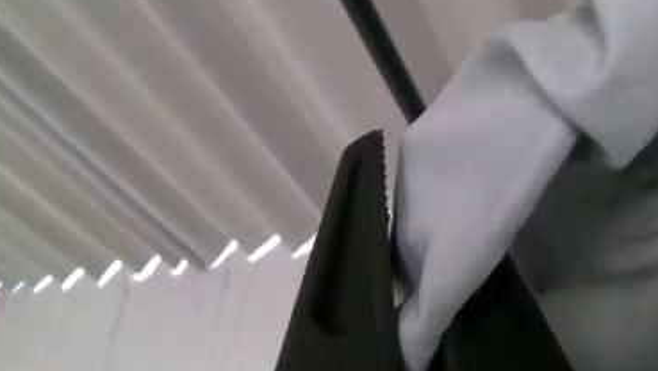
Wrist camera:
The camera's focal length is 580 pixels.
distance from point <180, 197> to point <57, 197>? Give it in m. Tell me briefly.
~0.39 m
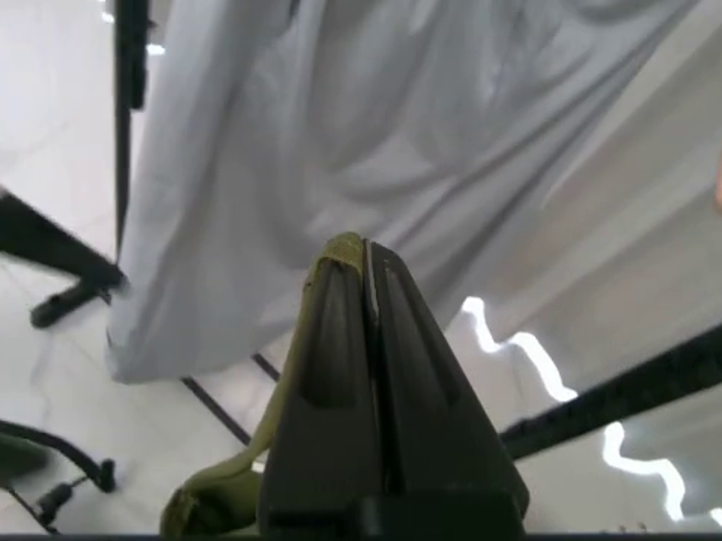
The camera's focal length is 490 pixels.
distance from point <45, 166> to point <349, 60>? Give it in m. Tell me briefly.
~1.01 m
